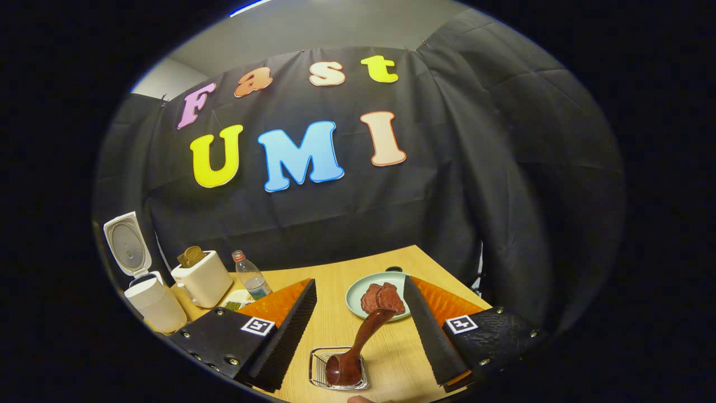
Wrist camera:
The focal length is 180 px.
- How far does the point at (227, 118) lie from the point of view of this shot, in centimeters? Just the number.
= 61.9
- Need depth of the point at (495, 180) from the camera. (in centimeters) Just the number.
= 56.9
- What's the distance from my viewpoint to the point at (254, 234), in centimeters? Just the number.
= 69.8
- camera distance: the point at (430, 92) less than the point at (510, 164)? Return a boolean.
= False
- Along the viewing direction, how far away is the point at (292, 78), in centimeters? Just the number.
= 67.6
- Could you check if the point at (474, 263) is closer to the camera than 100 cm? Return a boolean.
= True
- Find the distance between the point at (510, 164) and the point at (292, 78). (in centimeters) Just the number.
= 112.6
